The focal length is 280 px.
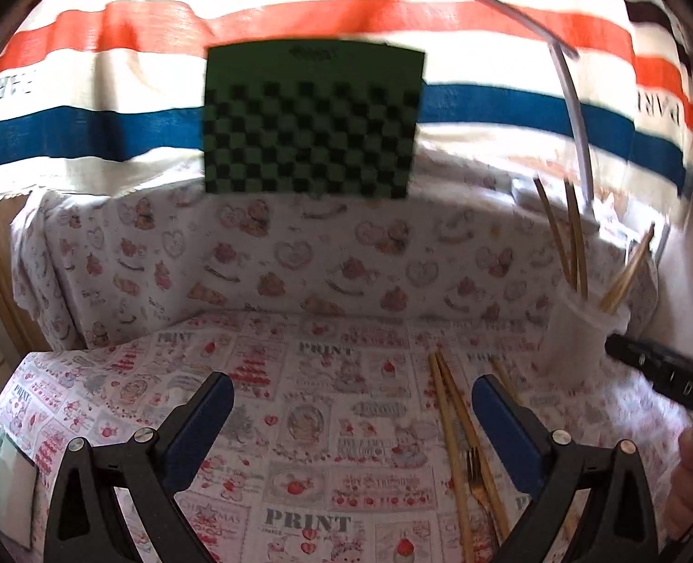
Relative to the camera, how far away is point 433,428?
0.649ft

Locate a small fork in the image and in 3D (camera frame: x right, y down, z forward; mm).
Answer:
(478, 482), at (97, 146, 152)

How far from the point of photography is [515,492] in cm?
14.0

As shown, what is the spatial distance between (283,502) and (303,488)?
1.8 centimetres

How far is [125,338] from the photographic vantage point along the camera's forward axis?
12.20 inches

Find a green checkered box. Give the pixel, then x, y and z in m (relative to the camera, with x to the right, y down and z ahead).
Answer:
[310, 120], at (-0.027, -0.122, 0.187)

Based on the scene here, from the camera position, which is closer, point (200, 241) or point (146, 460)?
point (146, 460)

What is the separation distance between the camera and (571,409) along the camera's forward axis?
0.203 metres

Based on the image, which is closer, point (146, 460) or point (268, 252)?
point (146, 460)

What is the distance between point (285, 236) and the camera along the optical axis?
26.1 centimetres

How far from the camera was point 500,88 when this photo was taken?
0.272m

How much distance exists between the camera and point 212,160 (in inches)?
7.84

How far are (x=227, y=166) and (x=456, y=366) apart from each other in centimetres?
28.0

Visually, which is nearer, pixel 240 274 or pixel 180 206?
pixel 180 206

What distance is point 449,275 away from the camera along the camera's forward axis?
0.293 metres

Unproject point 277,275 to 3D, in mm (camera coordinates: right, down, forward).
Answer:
(-69, -6, 282)

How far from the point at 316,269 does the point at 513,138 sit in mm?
327

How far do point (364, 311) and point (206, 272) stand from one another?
0.178 metres

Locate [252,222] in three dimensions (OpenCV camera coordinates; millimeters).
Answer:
(-89, -56, 252)

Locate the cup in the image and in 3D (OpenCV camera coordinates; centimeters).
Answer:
(580,340), at (23.0, 5.5, 20.4)
